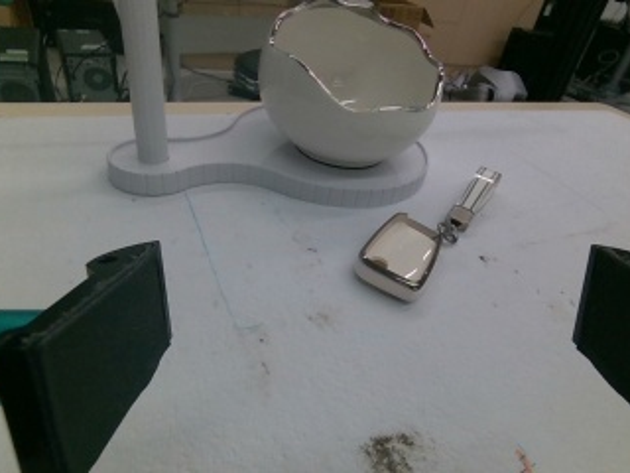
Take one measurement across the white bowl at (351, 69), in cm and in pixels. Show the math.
Real size ≈ 12.1 cm
Edges: (266, 45), (426, 125)
Size in pixels = sqrt((426 - 266)^2 + (125 - 45)^2) = 179 px
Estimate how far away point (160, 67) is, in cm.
26.2
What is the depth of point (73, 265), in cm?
22.1
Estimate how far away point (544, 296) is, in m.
0.262
